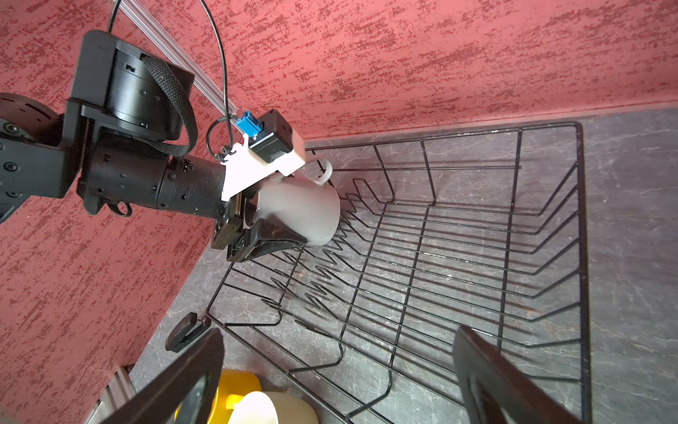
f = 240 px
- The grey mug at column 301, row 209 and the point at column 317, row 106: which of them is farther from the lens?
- The point at column 317, row 106, it's more distant.
